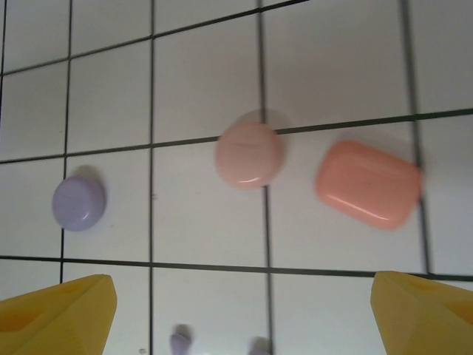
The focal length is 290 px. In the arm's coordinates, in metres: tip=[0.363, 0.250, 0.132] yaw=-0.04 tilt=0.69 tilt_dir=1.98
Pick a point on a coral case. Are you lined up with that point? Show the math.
Coral case: at (369, 183)
Spot straight below the gripper: (299, 252)
Gap right in the image ≈ 0.046 m
Gap up in the image ≈ 0.043 m
Image right, in the arm's axes = (cos(yaw), sin(yaw)) = (cos(-0.04), sin(-0.04)) = (0.999, -0.040)
Image up, in the arm's axes = (-sin(yaw), cos(yaw)) = (0.040, 0.999)
Move = gap right × image right + gap up × image up = 0.046 × (0.999, -0.040) + 0.043 × (0.040, 0.999) = (0.048, 0.041) m
Target = tip + move = (0.363, 0.250) + (0.048, 0.041) = (0.411, 0.291) m
Distance to move = √(0.048² + 0.041²) = 0.063 m
Lined up (within 0.02 m)? 0.063 ≥ 0.02, so no
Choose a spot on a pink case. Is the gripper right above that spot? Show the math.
Pink case: at (249, 154)
Spot straight below the gripper: (299, 252)
Gap right in the image ≈ -0.028 m
Gap up in the image ≈ 0.068 m
Image right, in the arm's axes = (cos(yaw), sin(yaw)) = (cos(-0.04), sin(-0.04)) = (0.999, -0.040)
Image up, in the arm's axes = (-sin(yaw), cos(yaw)) = (0.040, 0.999)
Move = gap right × image right + gap up × image up = -0.028 × (0.999, -0.040) + 0.068 × (0.040, 0.999) = (-0.025, 0.069) m
Target = tip + move = (0.363, 0.250) + (-0.025, 0.069) = (0.338, 0.319) m
Distance to move = √((-0.025)² + 0.069²) = 0.073 m
Lined up (within 0.02 m)? 0.073 ≥ 0.02, so no
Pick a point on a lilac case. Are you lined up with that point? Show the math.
Lilac case: at (79, 201)
Spot straight below the gripper: (299, 252)
Gap right in the image ≈ -0.183 m
Gap up in the image ≈ 0.043 m
Image right, in the arm's axes = (cos(yaw), sin(yaw)) = (cos(-0.04), sin(-0.04)) = (0.999, -0.040)
Image up, in the arm's axes = (-sin(yaw), cos(yaw)) = (0.040, 0.999)
Move = gap right × image right + gap up × image up = -0.183 × (0.999, -0.040) + 0.043 × (0.040, 0.999) = (-0.181, 0.050) m
Target = tip + move = (0.363, 0.250) + (-0.181, 0.050) = (0.182, 0.300) m
Distance to move = √((-0.181)² + 0.050²) = 0.188 m
Lined up (within 0.02 m)? 0.188 ≥ 0.02, so no
